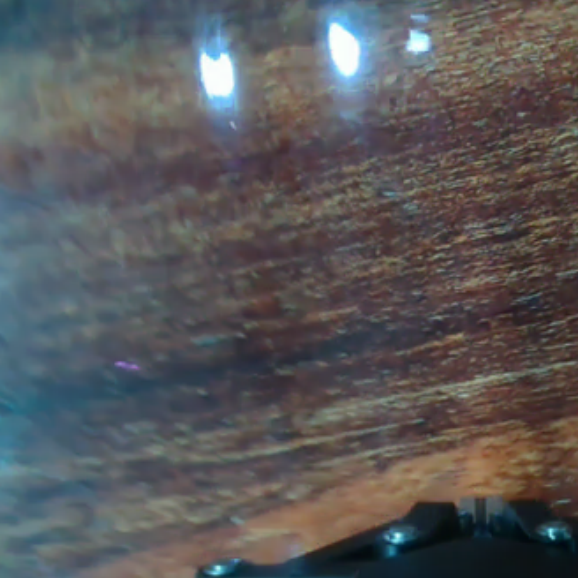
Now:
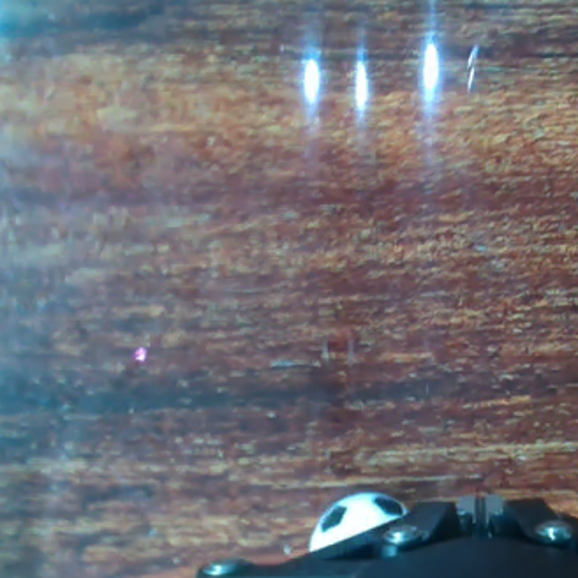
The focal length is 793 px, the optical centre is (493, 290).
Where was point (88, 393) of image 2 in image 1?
[15, 399]
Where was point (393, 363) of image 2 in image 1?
[320, 323]
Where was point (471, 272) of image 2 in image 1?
[384, 219]
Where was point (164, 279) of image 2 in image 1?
[72, 275]
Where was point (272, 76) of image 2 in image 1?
[146, 57]
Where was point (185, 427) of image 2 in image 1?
[118, 417]
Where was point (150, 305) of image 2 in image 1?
[63, 303]
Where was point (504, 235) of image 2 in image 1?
[412, 176]
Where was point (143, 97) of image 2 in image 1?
[21, 101]
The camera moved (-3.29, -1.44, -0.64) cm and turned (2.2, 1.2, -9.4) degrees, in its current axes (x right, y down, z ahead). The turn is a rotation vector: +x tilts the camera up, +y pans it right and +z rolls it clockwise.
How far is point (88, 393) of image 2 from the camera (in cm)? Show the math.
In image 1: (15, 399)
Lens distortion: small
With the camera's turn undone = (15, 399) rotated by (-2.2, -1.2, 9.4) degrees = (-24, 349)
Disparity in x = -24 − 88 = -112 px
Pixels from centre = -24 − 493 = -517 px
Depth = (focal length × move right − pixels from centre × move ahead) ÷ disparity = (793 × (-3.29) − (-517) × (-0.64)) ÷ (-112) = (-2608.97 − 330.88) ÷ (-112) = -2939.85 ÷ (-112) = 26.2 cm
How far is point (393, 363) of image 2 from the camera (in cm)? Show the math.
In image 1: (320, 323)
Lens distortion: small
With the camera's turn undone = (320, 323) rotated by (-2.2, -1.2, 9.4) degrees = (297, 323)
Disparity in x = 297 − 393 = -96 px
Pixels from centre = 297 − 493 = -196 px
Depth = (focal length × move right − pixels from centre × move ahead) ÷ disparity = (793 × (-3.29) − (-196) × (-0.64)) ÷ (-96) = (-2608.97 − 125.44) ÷ (-96) = -2734.41 ÷ (-96) = 28.5 cm
